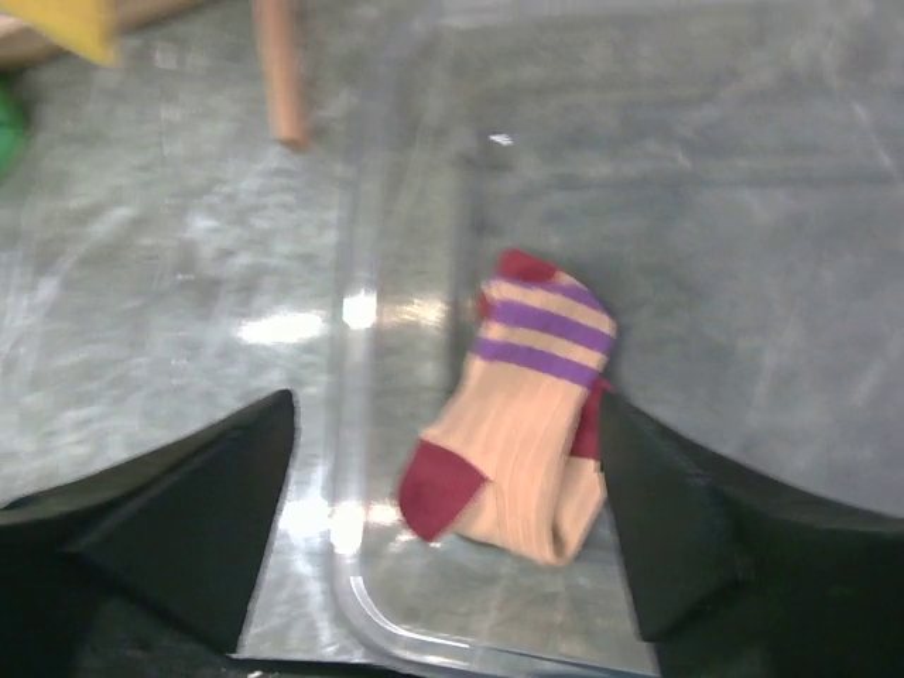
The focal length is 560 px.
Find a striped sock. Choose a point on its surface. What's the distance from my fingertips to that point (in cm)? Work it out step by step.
Where the fingertips would meet: at (442, 405), depth ≈ 14.9 cm
Striped sock: at (488, 473), depth ≈ 29.1 cm
Forward = object depth - fingertip depth = 29.1 - 14.9 = 14.2 cm
Right of the fingertips ≈ 1.9 cm
Down from the fingertips ≈ 5.4 cm
Straight-line distance = √(forward² + right² + down²) = √(14.2² + 1.9² + 5.4²) = 15.3 cm
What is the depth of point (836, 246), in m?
0.29
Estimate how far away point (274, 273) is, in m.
0.37
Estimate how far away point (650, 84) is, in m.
0.32
